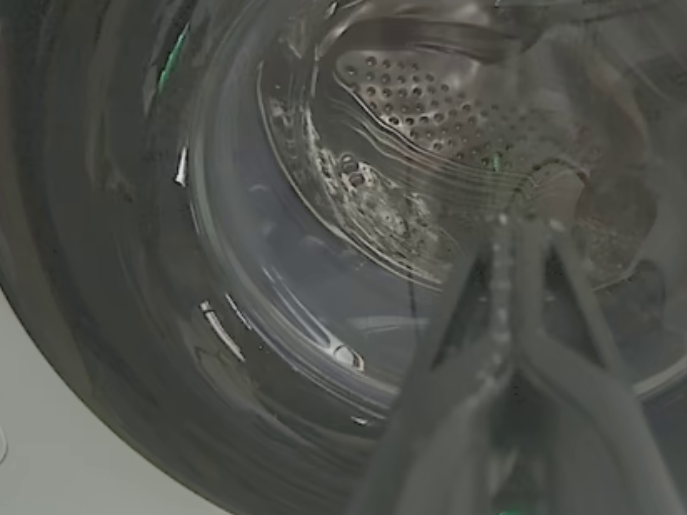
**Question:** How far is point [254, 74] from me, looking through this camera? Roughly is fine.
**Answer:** 42 cm

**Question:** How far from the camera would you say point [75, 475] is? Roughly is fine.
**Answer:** 64 cm

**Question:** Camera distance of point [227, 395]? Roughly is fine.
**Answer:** 50 cm

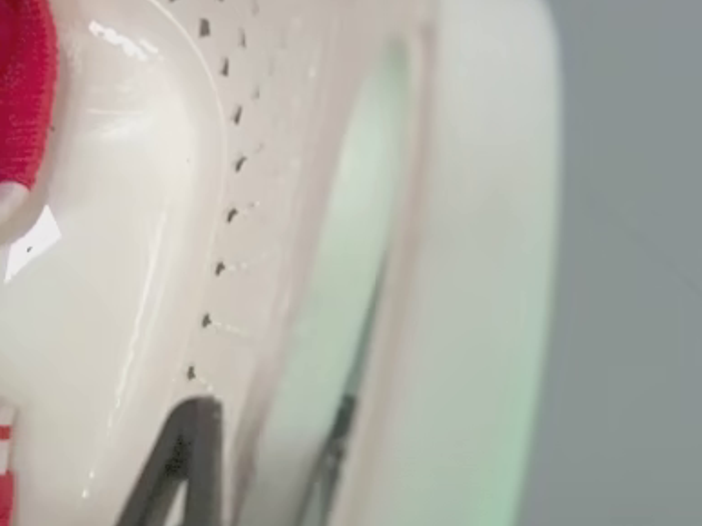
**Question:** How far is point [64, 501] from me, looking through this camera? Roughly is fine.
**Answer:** 23 cm

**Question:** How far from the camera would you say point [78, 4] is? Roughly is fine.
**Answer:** 24 cm

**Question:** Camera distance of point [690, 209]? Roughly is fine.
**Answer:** 27 cm

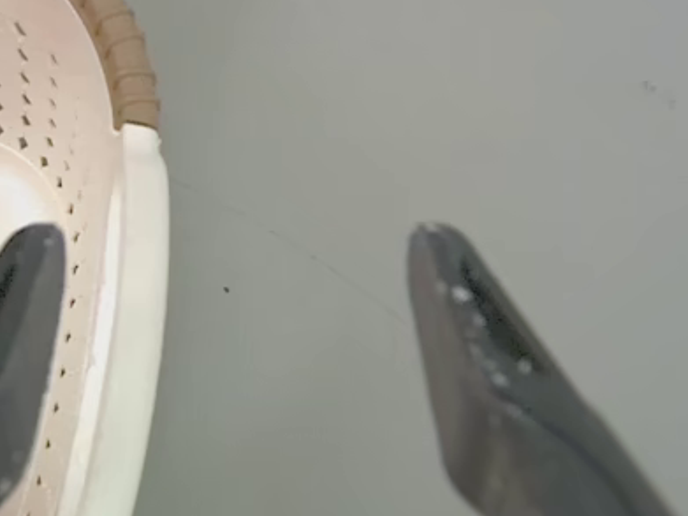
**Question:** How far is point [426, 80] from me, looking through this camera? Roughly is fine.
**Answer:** 38 cm

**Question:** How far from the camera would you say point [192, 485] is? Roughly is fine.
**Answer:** 32 cm

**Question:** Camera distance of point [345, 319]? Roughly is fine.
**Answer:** 35 cm

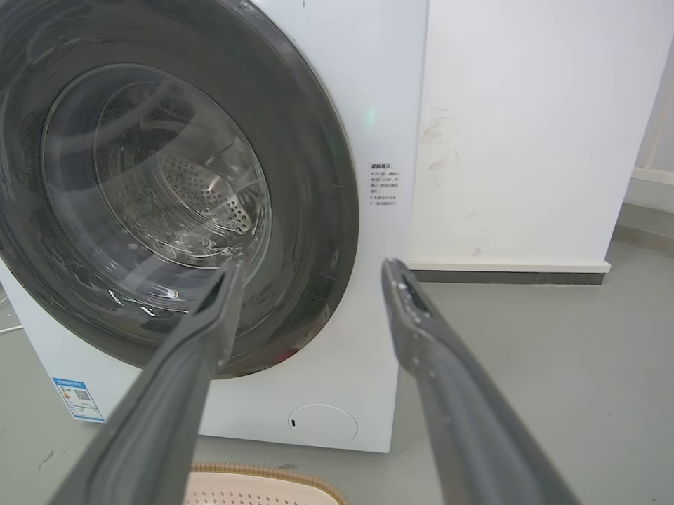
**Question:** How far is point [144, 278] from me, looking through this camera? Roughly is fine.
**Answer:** 49 cm

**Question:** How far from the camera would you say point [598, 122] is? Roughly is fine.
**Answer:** 85 cm

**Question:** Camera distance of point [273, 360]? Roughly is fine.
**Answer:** 45 cm

